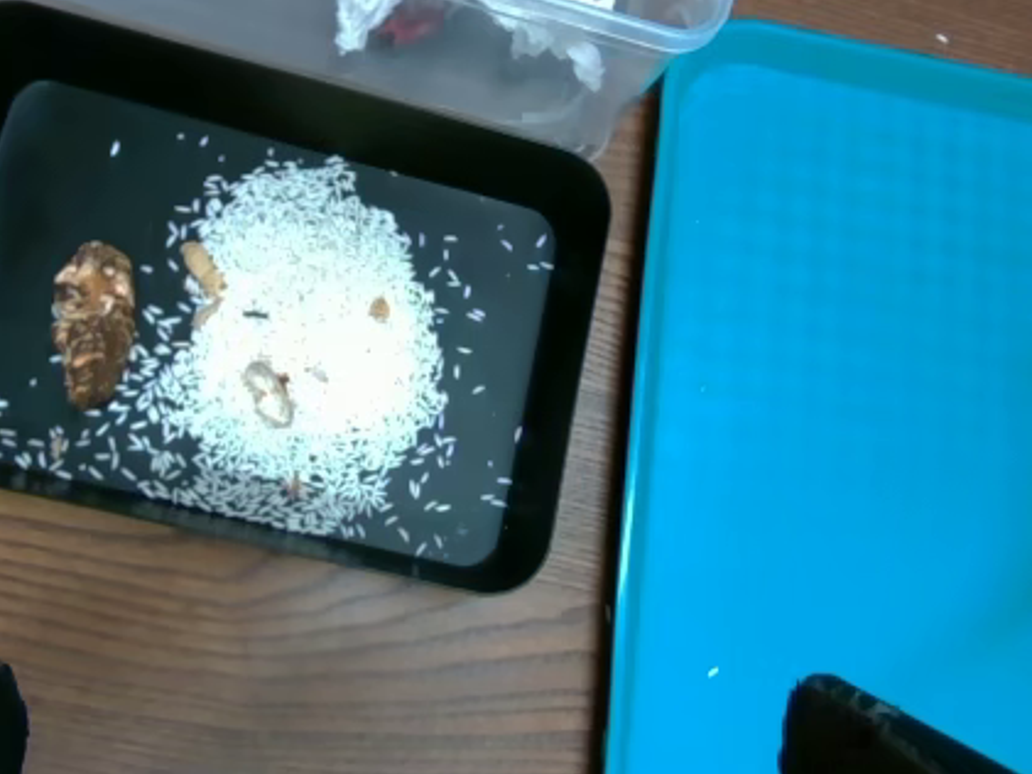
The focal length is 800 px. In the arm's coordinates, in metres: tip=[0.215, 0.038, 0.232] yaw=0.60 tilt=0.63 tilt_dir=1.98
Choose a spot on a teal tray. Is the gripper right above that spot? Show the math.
Teal tray: at (898, 535)
Spot straight below the gripper: (324, 598)
Gap right in the picture ≈ 0.264 m
Gap up in the picture ≈ 0.029 m
Picture right, in the arm's axes = (cos(yaw), sin(yaw)) = (cos(0.60), sin(0.60)) = (0.825, 0.565)
Picture up, in the arm's axes = (-sin(yaw), cos(yaw)) = (-0.565, 0.825)
Move = gap right × picture right + gap up × picture up = 0.264 × (0.825, 0.565) + 0.029 × (-0.565, 0.825) = (0.201, 0.173) m
New position = tip + move = (0.215, 0.038) + (0.201, 0.173) = (0.416, 0.211) m
Distance to move = √(0.201² + 0.173²) = 0.265 m
Lined up (within 0.02 m)? 0.265 ≥ 0.02, so no
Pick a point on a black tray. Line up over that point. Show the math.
Black tray: at (30, 55)
Spot straight below the gripper: (324, 598)
Gap right in the picture ≈ -0.129 m
Gap up in the picture ≈ 0.221 m
Picture right, in the arm's axes = (cos(yaw), sin(yaw)) = (cos(0.60), sin(0.60)) = (0.825, 0.565)
Picture up, in the arm's axes = (-sin(yaw), cos(yaw)) = (-0.565, 0.825)
Move = gap right × picture right + gap up × picture up = -0.129 × (0.825, 0.565) + 0.221 × (-0.565, 0.825) = (-0.231, 0.109) m
New position = tip + move = (0.215, 0.038) + (-0.231, 0.109) = (-0.016, 0.147) m
Distance to move = √((-0.231)² + 0.109²) = 0.255 m
Already lined up (within 0.02 m)? 0.255 ≥ 0.02, so no
